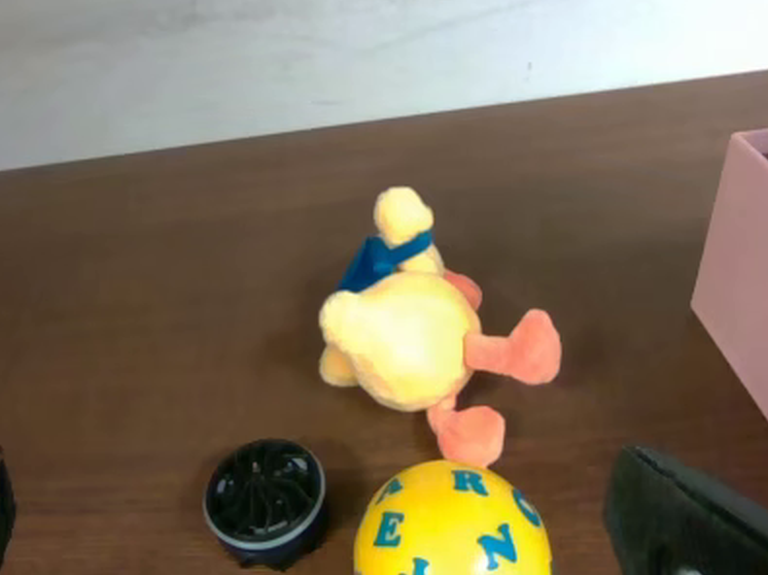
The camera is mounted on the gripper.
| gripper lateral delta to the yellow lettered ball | 1.8 inches to the right |
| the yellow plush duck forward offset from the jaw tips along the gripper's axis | 6.6 inches |
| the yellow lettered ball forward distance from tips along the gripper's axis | 2.9 inches |
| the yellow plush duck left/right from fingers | 1.7 inches to the right |
